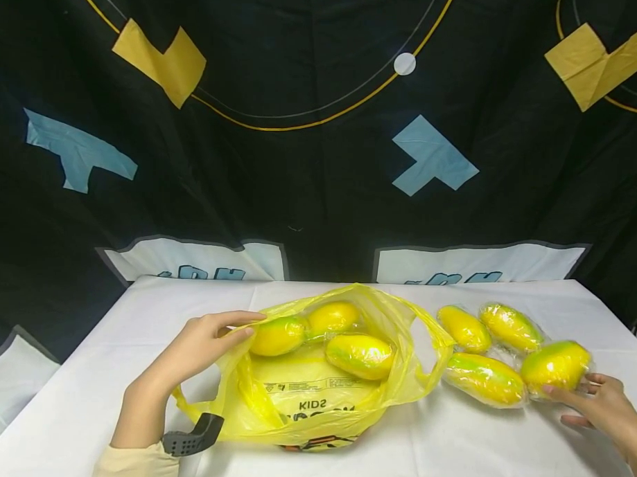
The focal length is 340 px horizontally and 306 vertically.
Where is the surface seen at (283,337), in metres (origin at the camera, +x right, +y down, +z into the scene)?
(-0.054, 0.176, 0.537)

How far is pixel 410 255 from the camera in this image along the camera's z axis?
2.201 ft

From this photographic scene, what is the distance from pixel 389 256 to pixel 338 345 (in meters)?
0.238

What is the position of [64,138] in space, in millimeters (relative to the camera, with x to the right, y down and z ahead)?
(-368, -162, 517)

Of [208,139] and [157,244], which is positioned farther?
[157,244]

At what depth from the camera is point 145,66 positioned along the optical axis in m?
0.454

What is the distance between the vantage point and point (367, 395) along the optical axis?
1.631 ft

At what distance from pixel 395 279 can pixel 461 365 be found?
281mm

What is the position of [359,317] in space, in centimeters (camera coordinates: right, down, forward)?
(7.4, 15.7, 59.5)

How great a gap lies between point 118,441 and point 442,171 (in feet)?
1.808

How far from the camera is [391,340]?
50.3cm

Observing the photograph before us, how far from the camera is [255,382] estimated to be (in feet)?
1.703

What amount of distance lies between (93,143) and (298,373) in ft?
1.673

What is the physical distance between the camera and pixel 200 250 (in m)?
0.707

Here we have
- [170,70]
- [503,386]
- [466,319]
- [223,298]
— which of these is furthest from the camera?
[223,298]

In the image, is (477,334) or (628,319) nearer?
(477,334)

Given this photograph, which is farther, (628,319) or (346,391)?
(628,319)

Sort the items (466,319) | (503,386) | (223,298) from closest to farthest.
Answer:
(503,386)
(466,319)
(223,298)

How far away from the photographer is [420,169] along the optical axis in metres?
0.517

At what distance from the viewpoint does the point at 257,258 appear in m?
0.703

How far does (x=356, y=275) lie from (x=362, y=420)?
351 mm

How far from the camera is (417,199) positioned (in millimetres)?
569

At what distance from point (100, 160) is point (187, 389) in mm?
418
